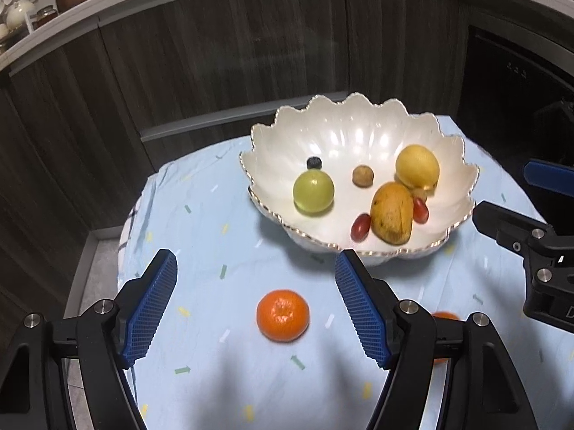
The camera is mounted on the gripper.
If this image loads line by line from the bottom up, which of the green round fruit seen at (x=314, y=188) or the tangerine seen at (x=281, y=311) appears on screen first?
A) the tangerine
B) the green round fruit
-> A
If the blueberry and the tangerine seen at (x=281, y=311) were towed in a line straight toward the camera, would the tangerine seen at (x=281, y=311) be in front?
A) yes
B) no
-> A
